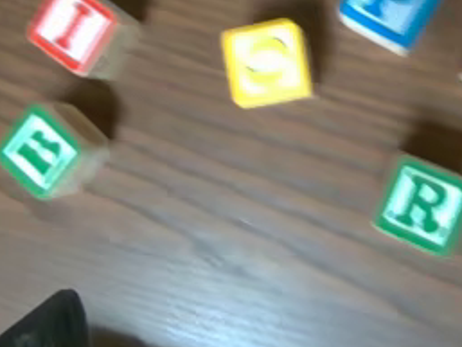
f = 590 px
Question: Filling the blank in 'the green-lettered cube at (428, 200) is to the ___ of the yellowish cube at (265, 47)', which word makes it false, left or right?
Answer: left

Question: If the arm is centered on the green-lettered cube at (428, 200) and needs to be centered on the yellowish cube at (265, 47), does it move left or right in the camera view?
Answer: left

